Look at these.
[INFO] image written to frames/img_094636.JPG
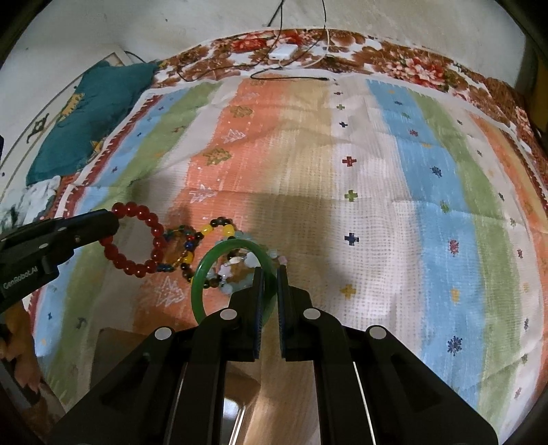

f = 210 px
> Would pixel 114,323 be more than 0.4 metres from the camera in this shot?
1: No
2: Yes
1
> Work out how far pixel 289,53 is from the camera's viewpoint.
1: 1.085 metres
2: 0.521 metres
2
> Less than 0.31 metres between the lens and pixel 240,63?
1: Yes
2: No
2
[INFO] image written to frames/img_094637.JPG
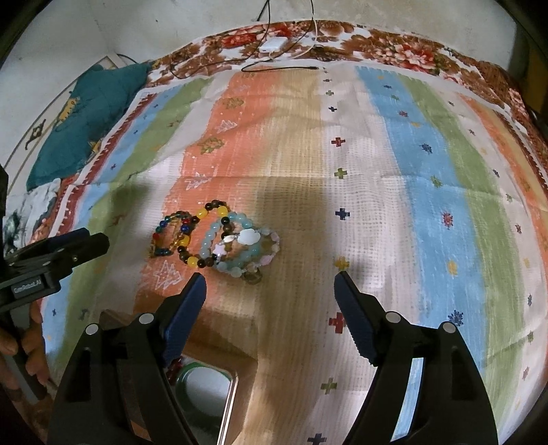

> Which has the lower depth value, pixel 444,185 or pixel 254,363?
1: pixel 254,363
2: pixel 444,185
1
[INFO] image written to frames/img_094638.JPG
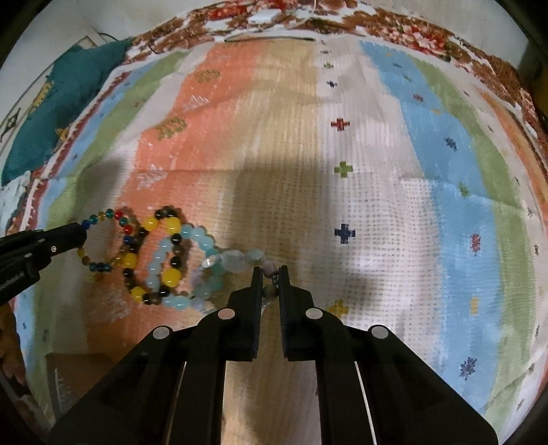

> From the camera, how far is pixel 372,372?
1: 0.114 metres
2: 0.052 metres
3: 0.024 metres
2
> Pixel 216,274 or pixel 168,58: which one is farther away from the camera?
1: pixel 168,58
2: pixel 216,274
1
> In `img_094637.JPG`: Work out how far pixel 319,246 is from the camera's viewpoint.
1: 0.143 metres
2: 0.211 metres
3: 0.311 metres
2
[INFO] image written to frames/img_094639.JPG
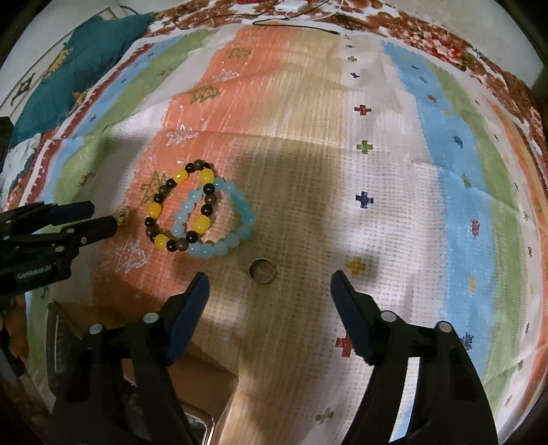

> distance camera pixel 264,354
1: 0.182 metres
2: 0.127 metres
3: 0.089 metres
2
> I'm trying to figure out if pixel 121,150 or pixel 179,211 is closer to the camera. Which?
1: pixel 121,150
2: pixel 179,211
2
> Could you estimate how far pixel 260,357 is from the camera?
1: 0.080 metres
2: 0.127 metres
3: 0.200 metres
2
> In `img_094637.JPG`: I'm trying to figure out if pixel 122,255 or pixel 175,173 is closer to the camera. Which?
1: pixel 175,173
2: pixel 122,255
2
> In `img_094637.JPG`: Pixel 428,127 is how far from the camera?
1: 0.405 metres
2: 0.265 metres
2
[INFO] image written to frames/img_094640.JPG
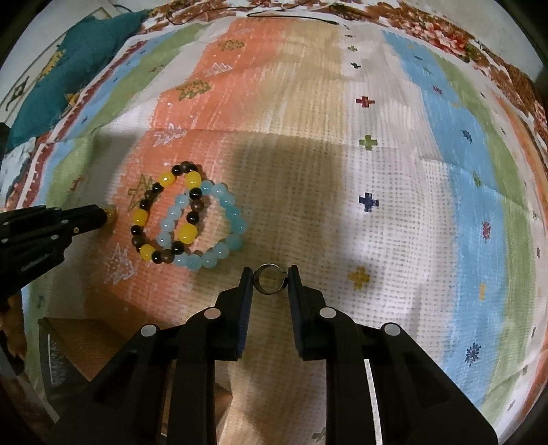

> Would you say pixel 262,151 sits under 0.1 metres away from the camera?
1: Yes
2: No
2
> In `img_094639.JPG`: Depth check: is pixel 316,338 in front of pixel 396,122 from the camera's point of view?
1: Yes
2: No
1
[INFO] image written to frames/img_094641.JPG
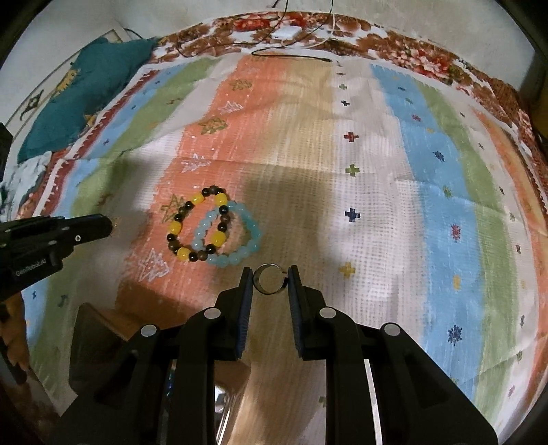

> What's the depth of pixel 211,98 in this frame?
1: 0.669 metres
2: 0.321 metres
2
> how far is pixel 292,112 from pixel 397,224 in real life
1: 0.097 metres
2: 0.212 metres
2
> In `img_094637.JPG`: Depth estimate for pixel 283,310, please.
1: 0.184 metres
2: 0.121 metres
1
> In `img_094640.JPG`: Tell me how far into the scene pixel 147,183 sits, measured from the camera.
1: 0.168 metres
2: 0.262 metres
1
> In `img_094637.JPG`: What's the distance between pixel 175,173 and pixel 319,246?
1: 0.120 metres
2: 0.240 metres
2
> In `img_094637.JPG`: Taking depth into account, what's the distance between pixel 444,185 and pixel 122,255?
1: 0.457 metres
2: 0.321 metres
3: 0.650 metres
1
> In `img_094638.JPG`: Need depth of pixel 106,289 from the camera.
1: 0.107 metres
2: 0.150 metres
2
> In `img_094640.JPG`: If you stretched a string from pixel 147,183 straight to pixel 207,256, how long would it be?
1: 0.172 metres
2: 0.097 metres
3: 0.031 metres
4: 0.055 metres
2
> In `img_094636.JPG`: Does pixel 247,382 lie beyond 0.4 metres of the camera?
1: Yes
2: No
2
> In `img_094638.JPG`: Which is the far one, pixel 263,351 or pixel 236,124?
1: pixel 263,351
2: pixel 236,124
2
